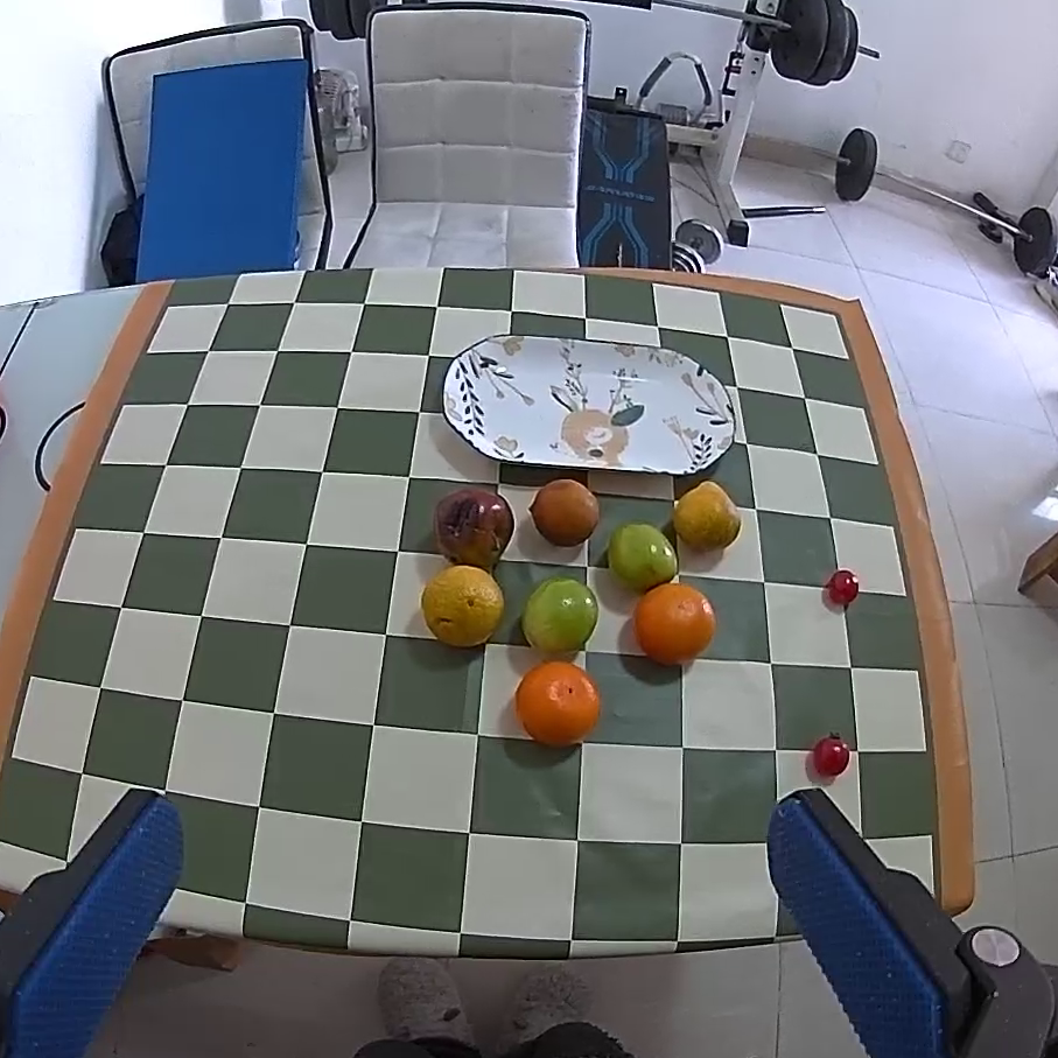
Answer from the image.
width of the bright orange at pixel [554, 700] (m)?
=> 0.062 m.
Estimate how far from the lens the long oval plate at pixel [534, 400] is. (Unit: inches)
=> 26.4 in.
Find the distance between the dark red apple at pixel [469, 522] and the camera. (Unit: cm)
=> 55.3 cm.
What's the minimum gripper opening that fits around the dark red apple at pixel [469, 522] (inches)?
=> 2.5 in.
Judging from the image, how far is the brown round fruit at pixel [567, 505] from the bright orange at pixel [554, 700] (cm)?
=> 16.2 cm.
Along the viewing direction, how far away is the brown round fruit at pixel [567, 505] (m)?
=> 0.571 m.
